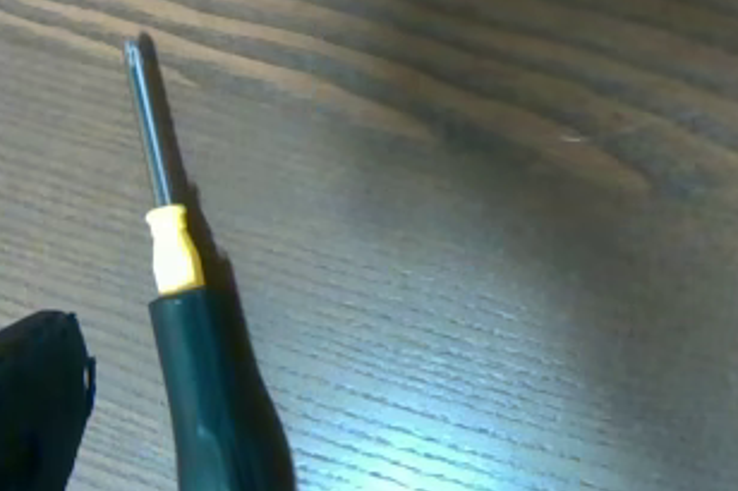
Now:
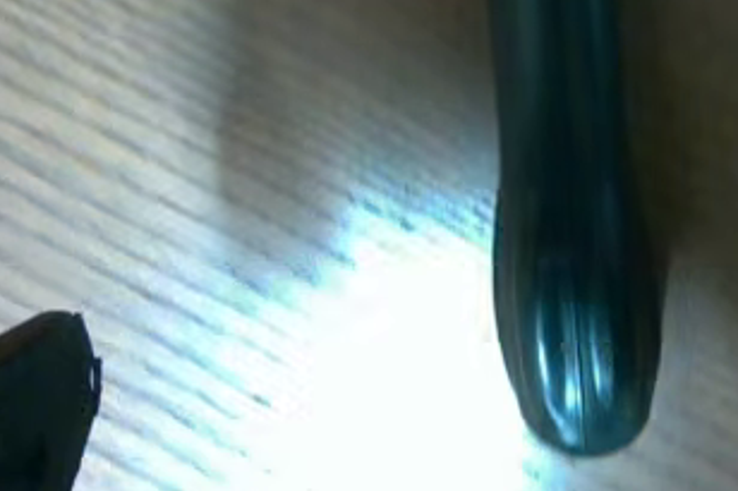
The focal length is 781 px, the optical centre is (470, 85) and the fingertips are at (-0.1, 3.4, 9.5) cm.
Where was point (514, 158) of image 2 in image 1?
[182, 417]
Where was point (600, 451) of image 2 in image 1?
out of view
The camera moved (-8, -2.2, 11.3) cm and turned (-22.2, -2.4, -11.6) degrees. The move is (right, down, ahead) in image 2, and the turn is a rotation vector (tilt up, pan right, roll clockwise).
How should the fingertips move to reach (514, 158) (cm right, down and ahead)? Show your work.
Match in image 1: (182, 417)
Lens distortion: small
Corrected for the turn = (182, 417) rotated by (22.2, 2.4, 11.6) degrees = (210, 41)
Shift in x = 210 - 514 = -304 px
Pixels from centre = 210 - 470 = -260 px
Depth = (focal length · move right - pixels from centre · move ahead) / shift = (781 · (-8) - (-260) · 11.3) / (-304) = (-6248 - (-2938)) / (-304) = -3310 / (-304) = 10.9 cm
Right of the camera = (x - centre x) · depth / focal length = (514 - 470) · 10.9 / 781 = 0.6 cm
Down from the camera = (y - centre y) · depth / focal length = (158 - 85) · 10.9 / 781 = 1.0 cm
From the fingertips = (right, down, depth) - fingertips = (0.6, 1.0, 10.9) - (-0.1, 3.4, 9.5) = (0.7, -2.4, 1.4) cm
Between the fingers? no
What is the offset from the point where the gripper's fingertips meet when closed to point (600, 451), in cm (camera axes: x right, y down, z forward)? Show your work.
Match in image 1: out of view, so can't triangulate
Depth ≈ 11.2 cm
Right of the camera = (x - centre x) · depth / focal length = (600 - 470) · 11.2 / 781 = 1.9 cm
Down from the camera = (y - centre y) · depth / focal length = (451 - 85) · 11.2 / 781 = 5.2 cm
From the fingertips = (right, down, depth) - fingertips = (1.9, 5.2, 11.2) - (-0.1, 3.4, 9.5) = (2.0, 1.8, 1.7) cm
Between the fingers? no
